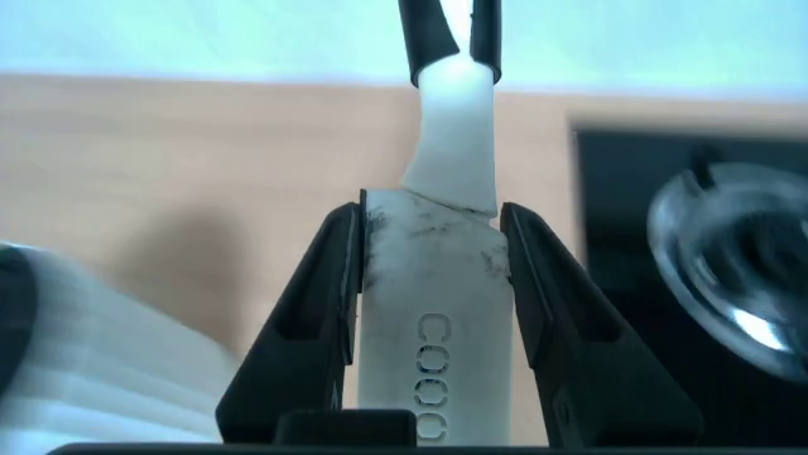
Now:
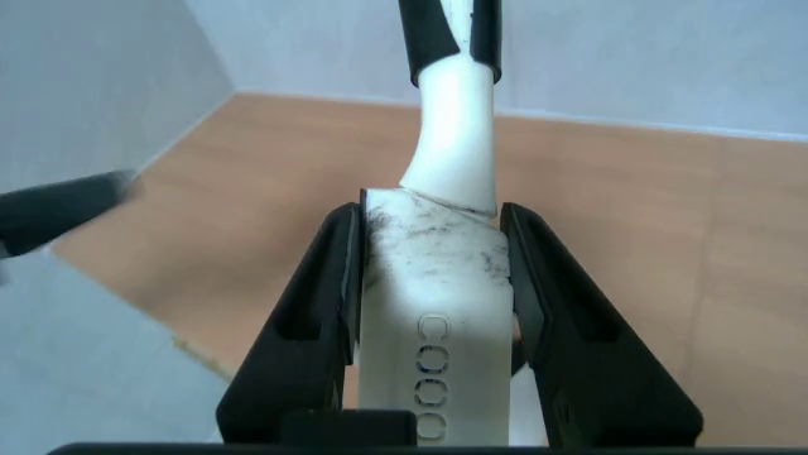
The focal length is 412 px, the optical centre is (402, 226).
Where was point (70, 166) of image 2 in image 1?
out of view
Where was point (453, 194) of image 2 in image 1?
moved
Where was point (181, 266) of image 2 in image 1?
out of view
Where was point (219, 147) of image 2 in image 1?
out of view
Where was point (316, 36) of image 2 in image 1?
out of view
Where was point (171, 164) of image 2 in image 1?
out of view
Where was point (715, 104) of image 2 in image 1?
hidden
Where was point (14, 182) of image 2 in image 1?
out of view
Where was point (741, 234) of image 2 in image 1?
hidden
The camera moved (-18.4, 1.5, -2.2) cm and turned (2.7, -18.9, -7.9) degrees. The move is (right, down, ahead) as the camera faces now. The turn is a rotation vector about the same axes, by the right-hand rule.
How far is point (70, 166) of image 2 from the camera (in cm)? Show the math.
Match in image 1: out of view, so can't triangulate
Estimated depth ≈ 82.7 cm
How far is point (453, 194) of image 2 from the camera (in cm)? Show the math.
Match in image 1: it moved, so can't triangulate
Estimated depth ≈ 12.9 cm
